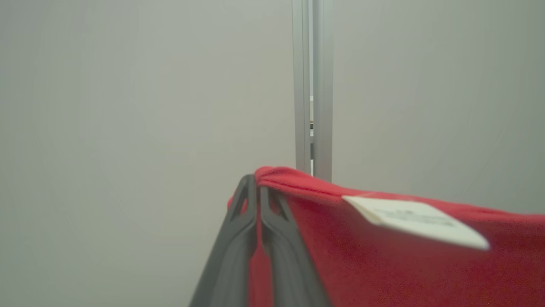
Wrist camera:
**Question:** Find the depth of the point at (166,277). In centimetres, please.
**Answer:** It's roughly 49.4 cm from the lens.

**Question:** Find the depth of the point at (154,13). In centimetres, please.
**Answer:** It's roughly 42.7 cm from the lens.

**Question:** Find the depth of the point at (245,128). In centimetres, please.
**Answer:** It's roughly 48.5 cm from the lens.

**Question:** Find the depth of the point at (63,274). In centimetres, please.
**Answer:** It's roughly 45.6 cm from the lens.

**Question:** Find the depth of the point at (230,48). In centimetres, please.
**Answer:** It's roughly 45.9 cm from the lens.

